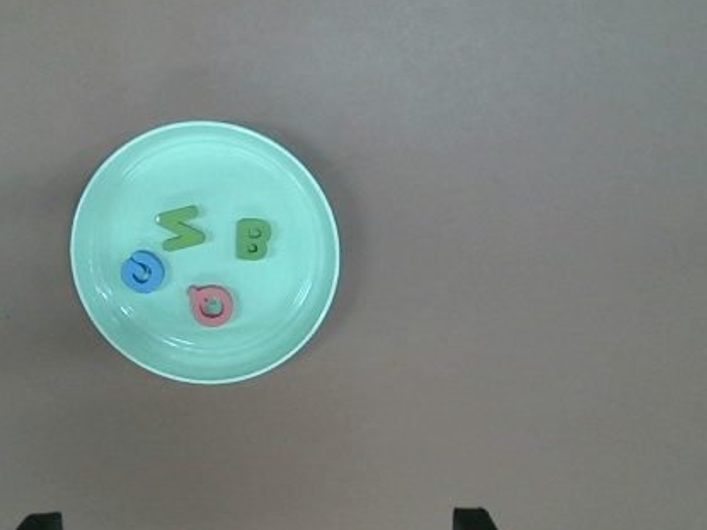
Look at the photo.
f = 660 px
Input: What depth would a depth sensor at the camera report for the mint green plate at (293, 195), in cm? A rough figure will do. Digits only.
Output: 49
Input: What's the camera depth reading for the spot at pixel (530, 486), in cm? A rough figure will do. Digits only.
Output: 57
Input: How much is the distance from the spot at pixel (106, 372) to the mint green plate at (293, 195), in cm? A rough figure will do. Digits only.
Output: 21
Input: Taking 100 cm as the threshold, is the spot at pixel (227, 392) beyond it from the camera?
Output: Nope
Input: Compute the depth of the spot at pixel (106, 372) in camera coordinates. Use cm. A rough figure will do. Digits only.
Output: 52
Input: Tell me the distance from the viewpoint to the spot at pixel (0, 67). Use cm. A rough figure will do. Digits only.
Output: 46
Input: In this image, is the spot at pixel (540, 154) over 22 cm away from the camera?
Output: Yep
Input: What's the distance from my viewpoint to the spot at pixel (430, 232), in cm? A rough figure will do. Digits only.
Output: 51
